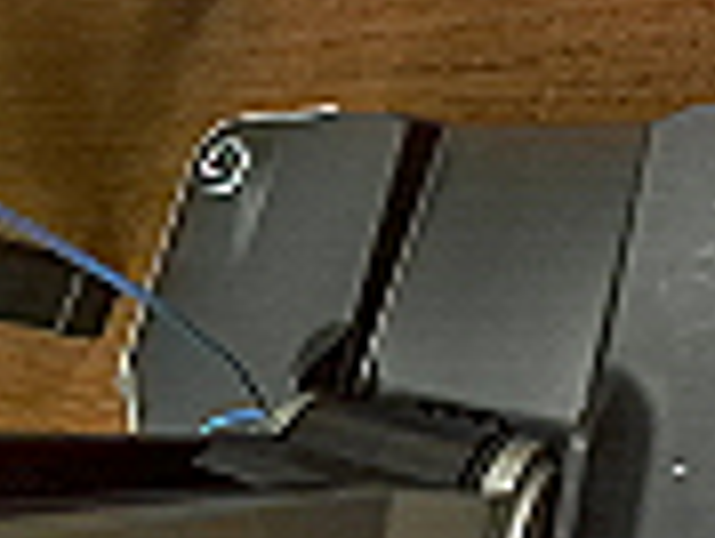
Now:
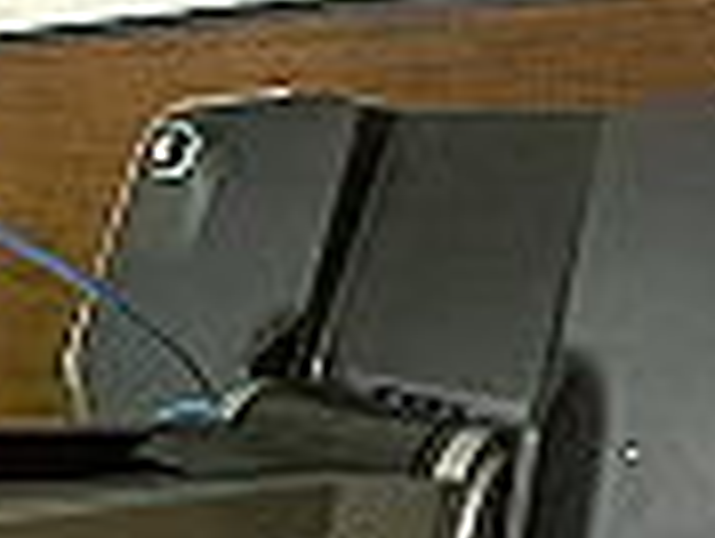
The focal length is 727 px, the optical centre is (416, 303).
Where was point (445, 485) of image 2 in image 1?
[494, 500]
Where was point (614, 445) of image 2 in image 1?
[661, 462]
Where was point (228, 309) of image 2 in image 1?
[278, 320]
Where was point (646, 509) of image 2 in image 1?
[695, 525]
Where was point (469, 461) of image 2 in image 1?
[517, 475]
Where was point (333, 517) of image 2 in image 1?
[386, 530]
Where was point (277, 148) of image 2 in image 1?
[325, 163]
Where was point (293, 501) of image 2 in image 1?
[351, 513]
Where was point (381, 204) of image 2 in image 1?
[427, 218]
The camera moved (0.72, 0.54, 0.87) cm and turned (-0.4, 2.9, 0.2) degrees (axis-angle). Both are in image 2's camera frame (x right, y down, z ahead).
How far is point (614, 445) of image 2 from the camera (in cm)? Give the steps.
In image 1: (661, 462)
Lens distortion: small
With the camera's turn undone = (661, 462) rotated by (0.4, -2.9, -0.2) degrees = (621, 453)
Shift in y = 453 - 445 = 8 px, too small to triangulate
Depth ≈ 41.6 cm
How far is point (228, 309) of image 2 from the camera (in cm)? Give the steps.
In image 1: (278, 320)
Lens distortion: small
With the camera's turn undone = (278, 320) rotated by (0.4, -2.9, -0.2) degrees = (240, 316)
Shift in x = 240 - 228 = 12 px
Pixels from centre = 240 - 416 = -176 px
Depth = (focal length · move right - pixels from centre · move ahead) / shift = (727 · 0.72 - (-176) · 0.87) / 12 = (523.44 - (-153.12)) / 12 = 676.56 / 12 = 56.4 cm
